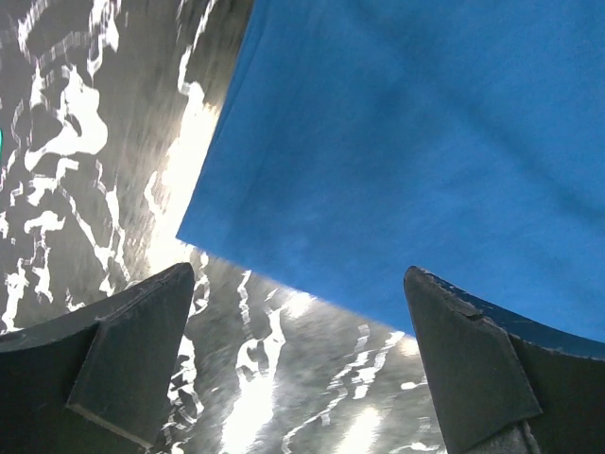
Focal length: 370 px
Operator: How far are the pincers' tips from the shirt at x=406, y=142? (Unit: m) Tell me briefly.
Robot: roughly 0.095 metres
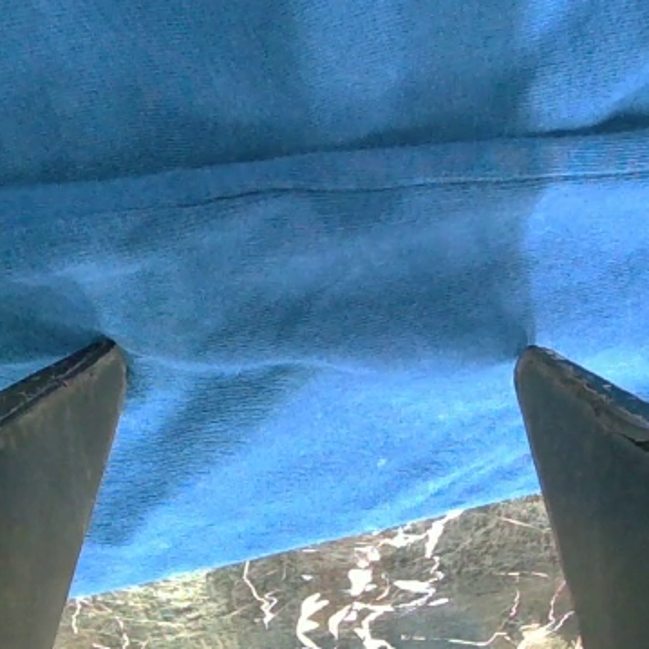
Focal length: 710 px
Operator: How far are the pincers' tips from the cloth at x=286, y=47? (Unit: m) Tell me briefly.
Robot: roughly 0.066 metres
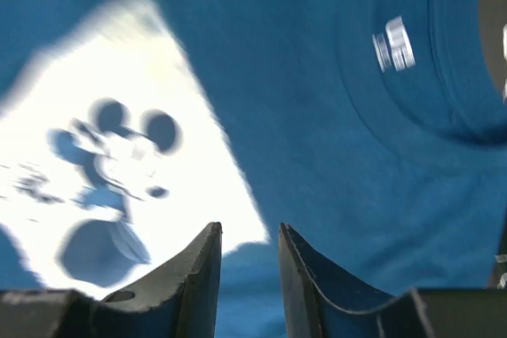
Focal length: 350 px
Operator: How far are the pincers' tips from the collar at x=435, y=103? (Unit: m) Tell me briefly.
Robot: roughly 0.154 metres
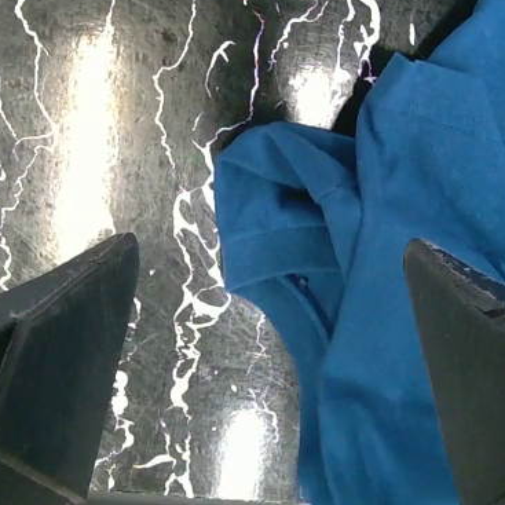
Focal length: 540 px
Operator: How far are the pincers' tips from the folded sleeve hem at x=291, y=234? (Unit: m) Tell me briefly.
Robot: roughly 0.108 metres
